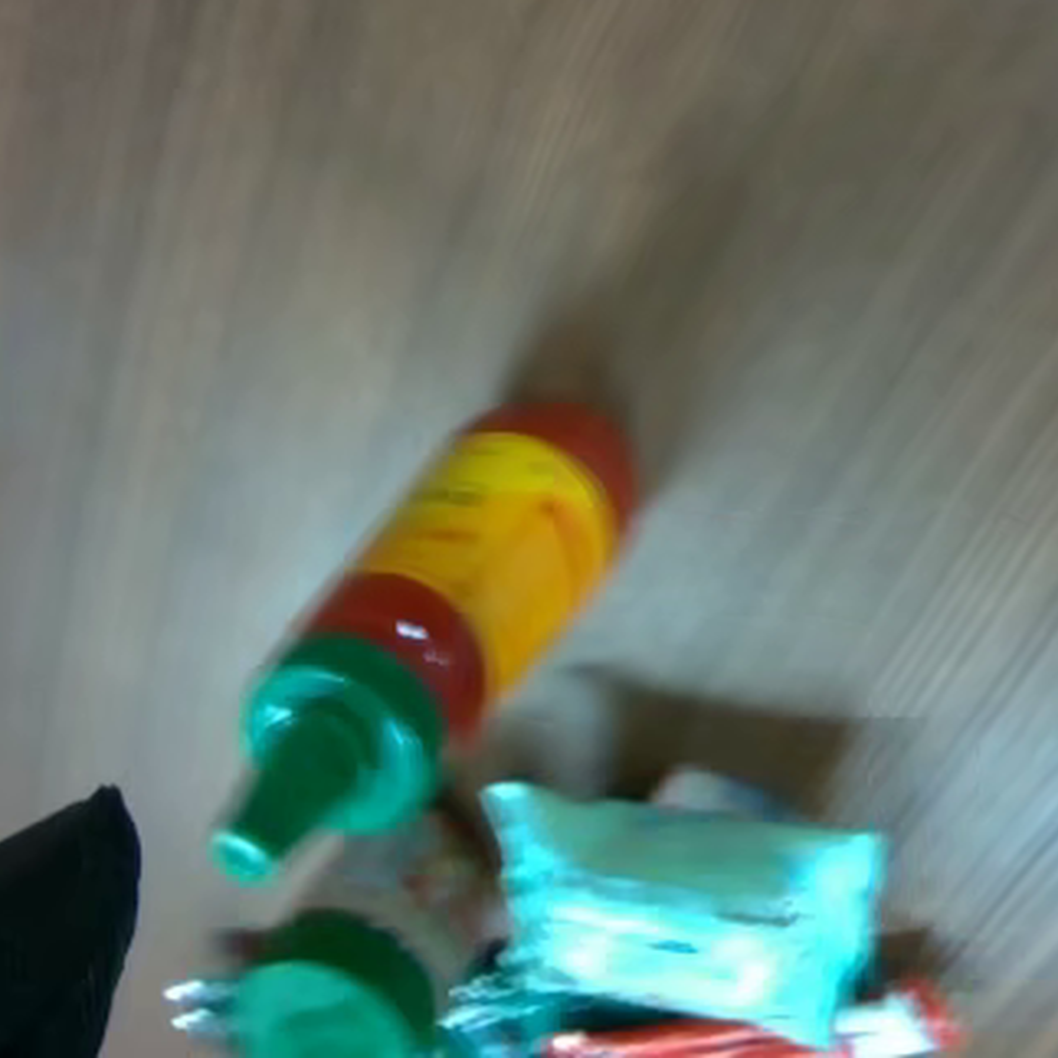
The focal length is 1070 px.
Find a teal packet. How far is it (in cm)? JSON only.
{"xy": [692, 912], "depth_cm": 32.0}
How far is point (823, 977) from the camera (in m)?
0.331
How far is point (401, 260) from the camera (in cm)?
33.2
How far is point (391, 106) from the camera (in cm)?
31.6
